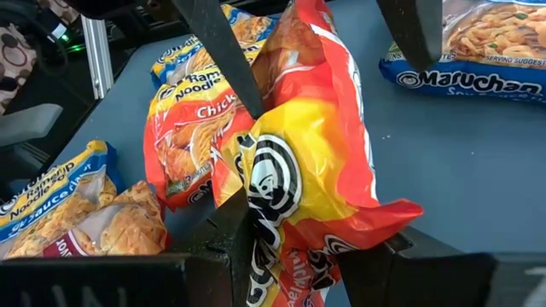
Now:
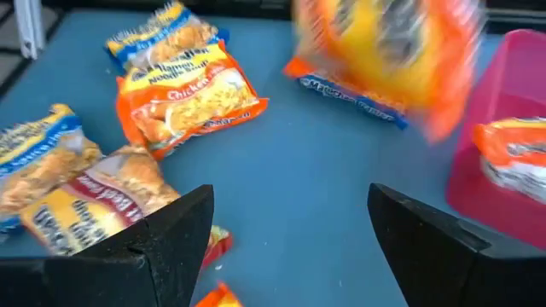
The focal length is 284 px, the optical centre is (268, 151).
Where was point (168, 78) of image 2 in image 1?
[199, 90]
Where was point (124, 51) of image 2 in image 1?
[165, 70]
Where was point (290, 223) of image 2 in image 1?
out of view
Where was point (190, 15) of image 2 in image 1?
[239, 13]
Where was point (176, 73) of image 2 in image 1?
[210, 82]
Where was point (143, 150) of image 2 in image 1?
[146, 196]
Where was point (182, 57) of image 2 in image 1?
hidden
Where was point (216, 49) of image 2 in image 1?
hidden
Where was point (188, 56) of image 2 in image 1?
hidden
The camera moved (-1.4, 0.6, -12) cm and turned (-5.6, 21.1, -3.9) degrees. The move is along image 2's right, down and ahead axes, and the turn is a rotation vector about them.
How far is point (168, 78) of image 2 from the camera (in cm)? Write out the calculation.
Match in image 1: (199, 90)
Lens distortion: small
With the camera's turn undone = (199, 90) rotated by (5.6, -21.1, 3.9) degrees = (73, 36)
Shift in x = 73 − 168 = -95 px
Pixels from centre = 73 − 268 = -195 px
Depth = (focal length × move right − pixels from centre × move ahead) ÷ shift = (284 × (-1.4) − (-195) × (-12)) ÷ (-95) = (-397.6 − 2340) ÷ (-95) = -2737.6 ÷ (-95) = 28.8 cm
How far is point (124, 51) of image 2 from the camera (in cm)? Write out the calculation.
Match in image 1: (165, 70)
Lens distortion: small
With the camera's turn undone = (165, 70) rotated by (5.6, -21.1, 3.9) degrees = (22, 1)
Shift in x = 22 − 124 = -102 px
Pixels from centre = 22 − 268 = -246 px
Depth = (focal length × move right − pixels from centre × move ahead) ÷ shift = (284 × (-1.4) − (-246) × (-12)) ÷ (-102) = (-397.6 − 2952) ÷ (-102) = -3349.6 ÷ (-102) = 32.8 cm
